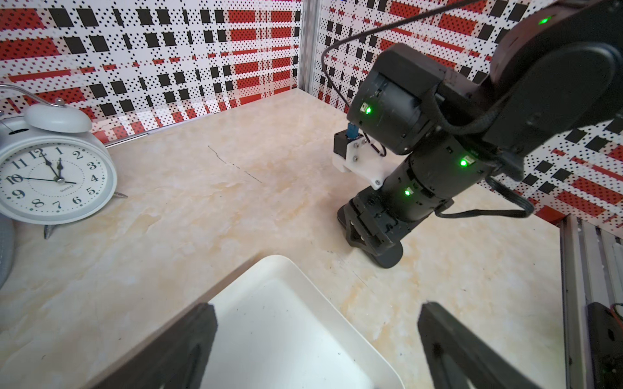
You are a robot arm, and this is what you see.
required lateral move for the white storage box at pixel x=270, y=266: left
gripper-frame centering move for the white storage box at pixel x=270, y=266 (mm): left: 53, then down: 108
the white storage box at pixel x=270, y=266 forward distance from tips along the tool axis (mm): 136
